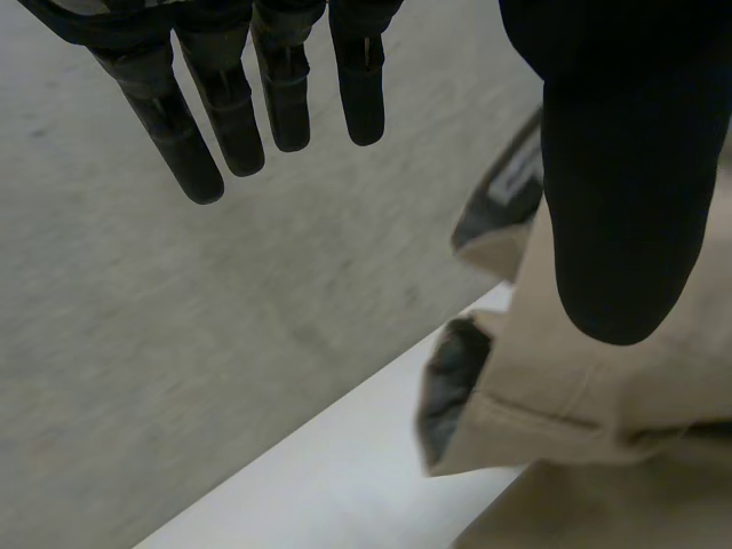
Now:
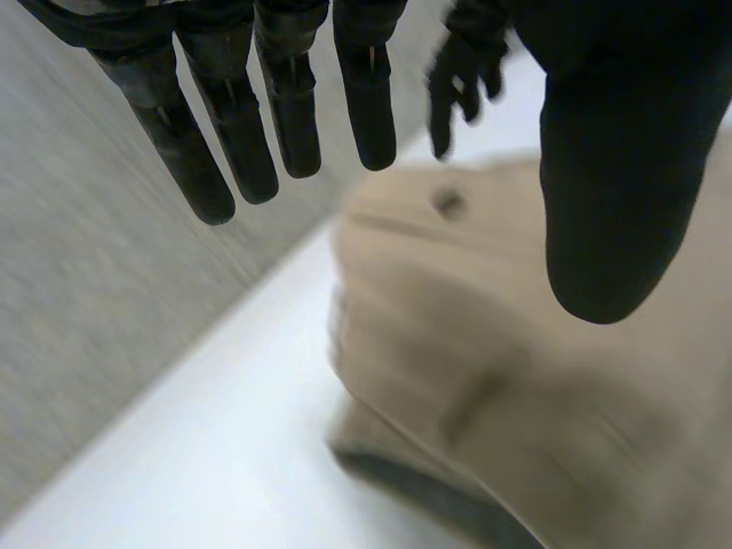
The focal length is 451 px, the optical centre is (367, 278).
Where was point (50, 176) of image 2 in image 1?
[166, 277]
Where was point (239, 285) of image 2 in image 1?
[314, 413]
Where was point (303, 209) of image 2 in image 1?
[392, 343]
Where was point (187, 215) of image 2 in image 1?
[279, 332]
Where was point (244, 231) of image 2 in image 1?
[330, 357]
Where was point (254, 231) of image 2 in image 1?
[340, 358]
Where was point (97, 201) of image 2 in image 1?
[200, 306]
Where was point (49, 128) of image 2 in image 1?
[178, 233]
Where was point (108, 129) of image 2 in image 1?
[228, 241]
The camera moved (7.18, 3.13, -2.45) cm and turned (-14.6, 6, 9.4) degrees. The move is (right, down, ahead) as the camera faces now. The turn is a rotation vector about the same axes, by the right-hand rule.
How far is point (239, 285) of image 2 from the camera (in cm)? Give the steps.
Same point in image 1: (314, 413)
Lens distortion: small
Corrected for the turn = (314, 413) rotated by (14.6, -6, -9.4) degrees = (282, 306)
Disparity in x = 282 - 239 = 43 px
Pixels from centre = 282 - 367 = -85 px
Depth = (focal length * move right - pixels from centre * move ahead) / disparity = (451 * 7.18 - (-85) * (-2.45)) / 43 = (3238.18 - 208.25) / 43 = 3029.93 / 43 = 70.5 cm
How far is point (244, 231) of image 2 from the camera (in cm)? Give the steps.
Same point in image 1: (330, 357)
Lens distortion: small
Corrected for the turn = (330, 357) rotated by (14.6, -6, -9.4) degrees = (287, 251)
Disparity in x = 287 - 244 = 43 px
Pixels from centre = 287 - 367 = -80 px
Depth = (focal length * move right - pixels from centre * move ahead) / disparity = (451 * 7.18 - (-80) * (-2.45)) / 43 = (3238.18 - 196) / 43 = 3042.18 / 43 = 70.7 cm
